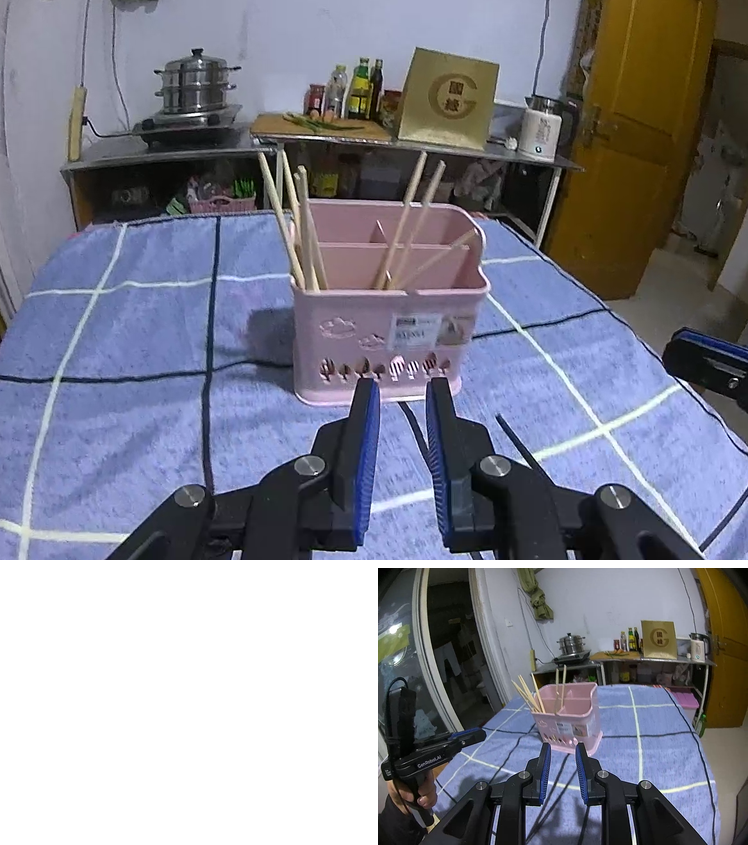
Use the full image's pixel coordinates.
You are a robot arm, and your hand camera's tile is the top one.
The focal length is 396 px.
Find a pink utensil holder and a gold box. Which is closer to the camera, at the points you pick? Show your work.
Pink utensil holder: at (389, 314), depth ≈ 27.9 cm
Gold box: at (450, 103), depth ≈ 115.2 cm
Compare the depths: 27.9 < 115.2
Closer to the camera: pink utensil holder
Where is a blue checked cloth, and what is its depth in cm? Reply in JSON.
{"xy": [123, 353], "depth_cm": 30.3}
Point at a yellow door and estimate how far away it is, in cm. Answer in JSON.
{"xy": [636, 96], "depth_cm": 135.2}
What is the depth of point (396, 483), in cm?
25.7
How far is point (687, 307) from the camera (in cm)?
209.8
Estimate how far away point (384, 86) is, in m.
1.476
